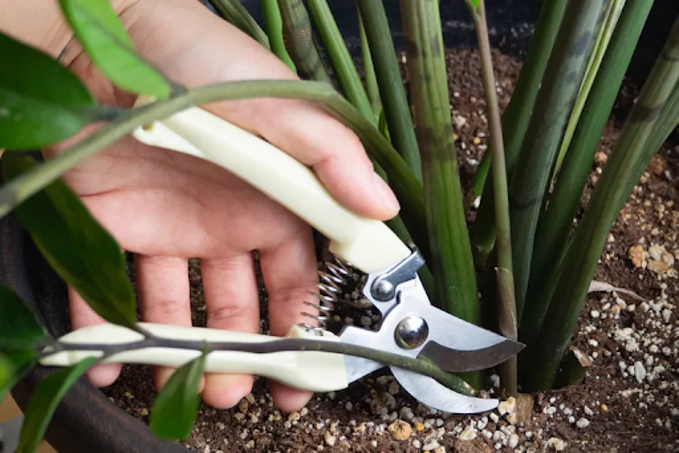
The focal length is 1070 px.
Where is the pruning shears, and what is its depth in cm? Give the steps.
Pixel: (352, 249)
Edges: (133, 133), (495, 400)
Size in pixels = √((495 − 133)² + (400 − 133)²) = 450 px
Real size ≈ 16.2 cm
Distance = focal length × real size / size in pixels = 1070 × 16.2 / 450 = 38.5 cm
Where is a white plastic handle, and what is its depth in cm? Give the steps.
Pixel: (218, 360)
Edges: (61, 339), (345, 368)
Size in pixels = √((345 − 61)² + (368 − 339)²) = 285 px
Real size ≈ 10.2 cm
Distance = focal length × real size / size in pixels = 1070 × 10.2 / 285 = 38.3 cm
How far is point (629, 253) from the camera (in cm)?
47.9
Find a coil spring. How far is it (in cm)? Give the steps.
Pixel: (326, 294)
Edges: (310, 331), (341, 259)
Size in pixels = √((341 − 310)² + (331 − 259)²) = 78 px
Real size ≈ 3.1 cm
Distance = focal length × real size / size in pixels = 1070 × 3.1 / 78 = 42.5 cm
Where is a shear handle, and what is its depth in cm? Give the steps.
Pixel: (279, 182)
Edges: (138, 102), (401, 259)
Size in pixels = √((401 − 138)² + (259 − 102)²) = 306 px
Real size ≈ 10.6 cm
Distance = focal length × real size / size in pixels = 1070 × 10.6 / 306 = 37.1 cm
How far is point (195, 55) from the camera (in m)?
0.398
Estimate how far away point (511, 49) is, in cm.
58.1
